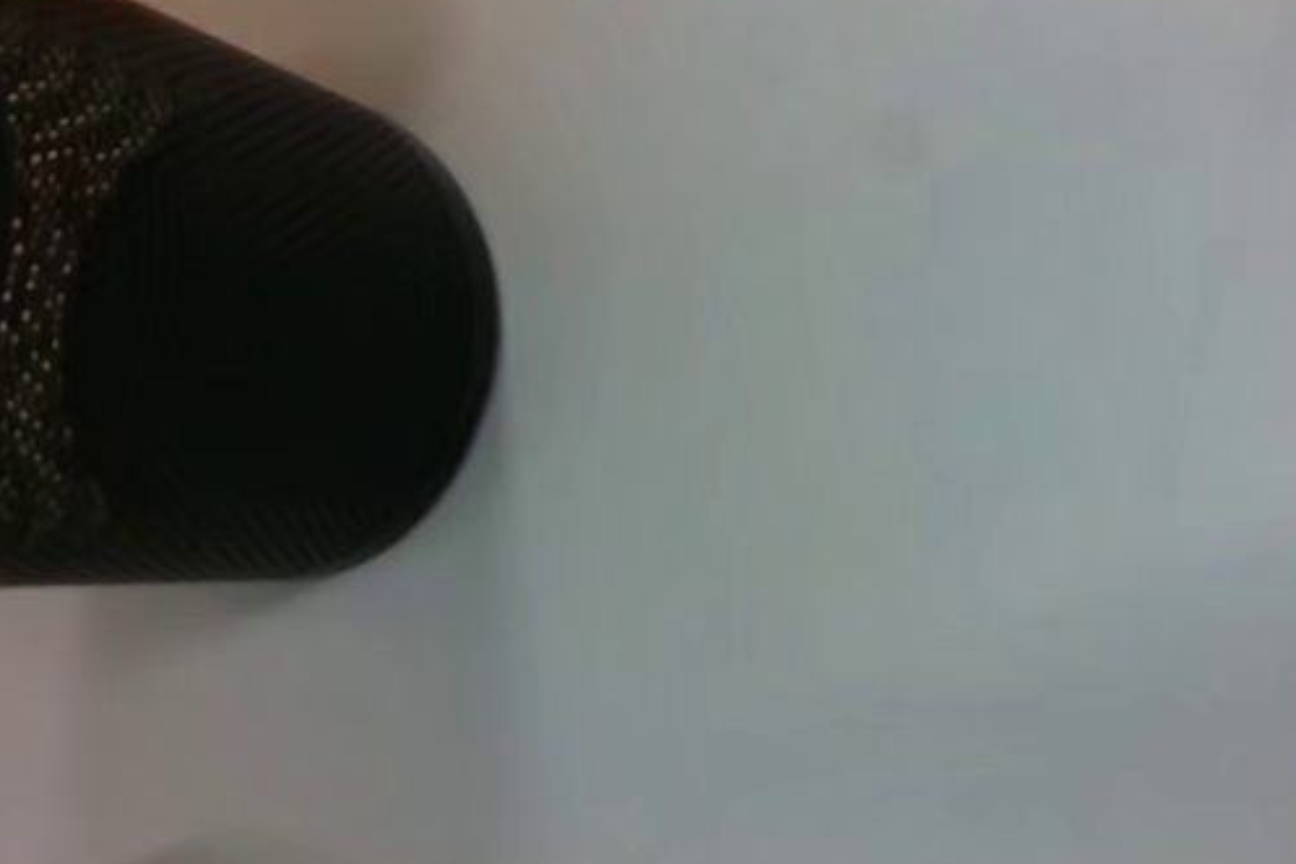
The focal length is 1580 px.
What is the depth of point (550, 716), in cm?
24.0
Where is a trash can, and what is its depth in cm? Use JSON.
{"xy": [188, 295], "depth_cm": 18.3}
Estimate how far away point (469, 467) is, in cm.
24.7
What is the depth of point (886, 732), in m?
0.22
